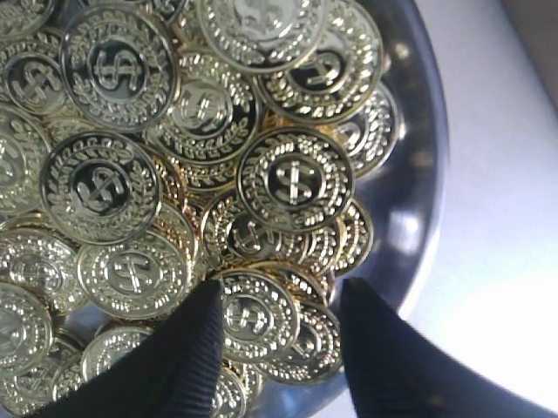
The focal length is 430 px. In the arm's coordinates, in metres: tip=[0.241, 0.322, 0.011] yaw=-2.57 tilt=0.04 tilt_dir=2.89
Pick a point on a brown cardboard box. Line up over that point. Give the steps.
Brown cardboard box: pixel (534, 17)
Going straight down, the gripper lands at: (281, 289)
Gap right in the image ≈ 0.063 m
Gap up in the image ≈ 0.077 m
Image right, in the arm's axes = (cos(yaw), sin(yaw)) = (cos(-2.57), sin(-2.57)) = (-0.841, -0.541)
Image up, in the arm's axes = (-sin(yaw), cos(yaw)) = (0.541, -0.841)
Move = gap right · image right + gap up · image up = 0.063 · (-0.841, -0.541) + 0.077 · (0.541, -0.841) = (-0.011, -0.099) m
Target = tip + move = (0.241, 0.322) + (-0.011, -0.099) = (0.230, 0.223) m
Length of the move = √((-0.011)² + (-0.099)²) = 0.100 m
Lined up already (within 0.02 m)? 0.100 ≥ 0.02, so no
